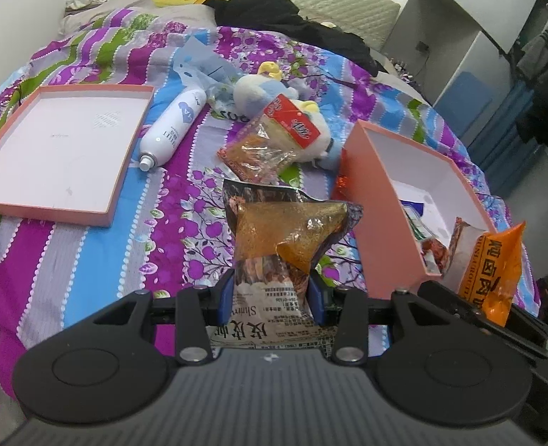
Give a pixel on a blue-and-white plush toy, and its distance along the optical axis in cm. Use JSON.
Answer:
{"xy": [259, 92], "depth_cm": 45.2}

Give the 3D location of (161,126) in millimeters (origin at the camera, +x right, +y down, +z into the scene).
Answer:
(-180, -154, 378)

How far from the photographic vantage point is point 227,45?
1.945 feet

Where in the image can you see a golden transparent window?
(291, 239)

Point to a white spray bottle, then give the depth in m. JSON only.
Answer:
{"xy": [174, 128], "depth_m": 0.392}

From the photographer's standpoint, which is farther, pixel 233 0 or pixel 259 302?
pixel 233 0

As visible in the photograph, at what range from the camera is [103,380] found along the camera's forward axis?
43mm

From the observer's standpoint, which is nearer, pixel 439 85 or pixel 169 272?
pixel 169 272

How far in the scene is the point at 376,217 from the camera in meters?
0.38

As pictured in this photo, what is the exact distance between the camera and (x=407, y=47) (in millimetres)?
1624

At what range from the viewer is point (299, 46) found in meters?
0.65

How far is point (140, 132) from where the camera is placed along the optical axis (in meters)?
0.42

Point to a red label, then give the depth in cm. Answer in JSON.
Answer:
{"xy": [292, 121], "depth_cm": 43.0}

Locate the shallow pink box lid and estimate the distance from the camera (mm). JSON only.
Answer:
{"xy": [61, 154], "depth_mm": 333}

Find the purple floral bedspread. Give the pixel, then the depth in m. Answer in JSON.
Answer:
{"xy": [96, 261], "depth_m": 0.267}

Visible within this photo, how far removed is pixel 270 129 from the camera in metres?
0.44

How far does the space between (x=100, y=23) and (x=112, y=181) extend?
2.276 ft

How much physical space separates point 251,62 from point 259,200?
561 mm

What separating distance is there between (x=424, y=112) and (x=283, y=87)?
0.62m

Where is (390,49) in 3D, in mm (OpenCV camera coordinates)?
(950, -1397, 1654)

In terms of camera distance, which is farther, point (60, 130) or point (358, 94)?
point (358, 94)

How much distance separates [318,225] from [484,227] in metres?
0.52

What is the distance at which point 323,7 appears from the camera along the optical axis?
138.2cm
